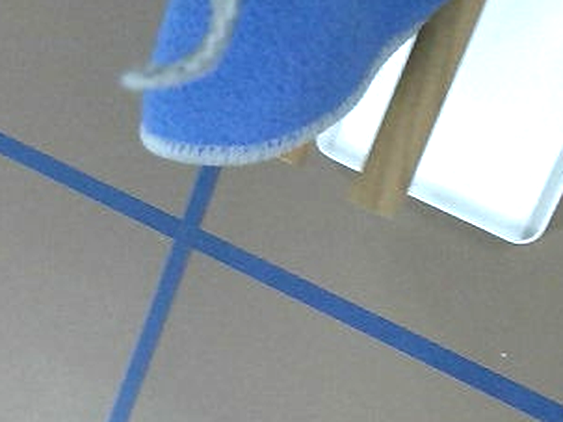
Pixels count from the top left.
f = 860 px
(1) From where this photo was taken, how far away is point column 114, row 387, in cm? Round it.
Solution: 43 cm
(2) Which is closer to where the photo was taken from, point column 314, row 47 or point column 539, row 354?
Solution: Point column 314, row 47
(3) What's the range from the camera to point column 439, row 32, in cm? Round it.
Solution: 18 cm
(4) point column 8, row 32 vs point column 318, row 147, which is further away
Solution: Point column 8, row 32
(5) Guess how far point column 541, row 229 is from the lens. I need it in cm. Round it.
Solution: 35 cm
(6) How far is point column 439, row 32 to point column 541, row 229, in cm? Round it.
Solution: 20 cm
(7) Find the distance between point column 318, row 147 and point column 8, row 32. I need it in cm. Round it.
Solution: 18 cm
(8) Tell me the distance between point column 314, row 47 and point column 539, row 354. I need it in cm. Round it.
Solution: 25 cm
